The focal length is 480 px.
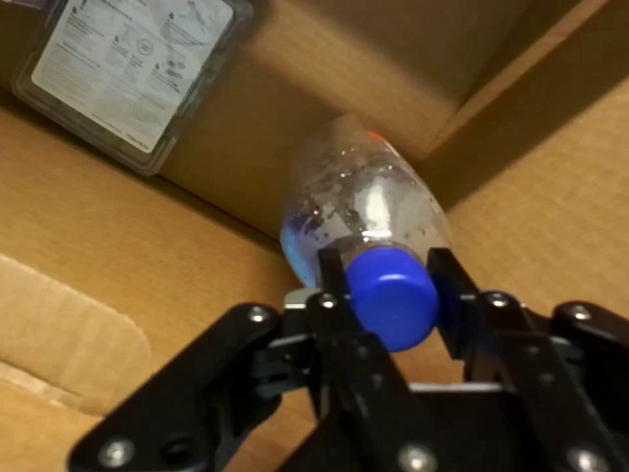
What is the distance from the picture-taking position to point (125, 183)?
295 mm

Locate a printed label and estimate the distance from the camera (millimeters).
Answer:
(132, 63), 287 millimeters

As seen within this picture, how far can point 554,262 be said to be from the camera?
168 mm

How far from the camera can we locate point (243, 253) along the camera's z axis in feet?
0.99

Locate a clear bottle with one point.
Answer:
(361,196)

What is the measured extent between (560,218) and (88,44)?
0.880 feet

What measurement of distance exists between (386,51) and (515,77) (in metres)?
0.08

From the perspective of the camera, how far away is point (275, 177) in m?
0.33

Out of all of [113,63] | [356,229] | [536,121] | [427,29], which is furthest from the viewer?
[427,29]

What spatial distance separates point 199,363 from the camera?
0.10m

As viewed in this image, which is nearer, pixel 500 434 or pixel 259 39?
pixel 500 434

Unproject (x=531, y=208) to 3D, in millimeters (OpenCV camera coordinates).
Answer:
(88, -11, 197)

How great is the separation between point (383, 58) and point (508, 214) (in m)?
0.15

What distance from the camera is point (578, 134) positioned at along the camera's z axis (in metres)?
0.20

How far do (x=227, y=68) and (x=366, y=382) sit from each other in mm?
262

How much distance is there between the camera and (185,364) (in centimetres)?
10.0

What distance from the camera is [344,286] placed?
0.463ft

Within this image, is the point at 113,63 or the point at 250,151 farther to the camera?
the point at 250,151

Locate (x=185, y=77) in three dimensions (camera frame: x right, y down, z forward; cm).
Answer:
(-8.0, -9.7, 29.3)
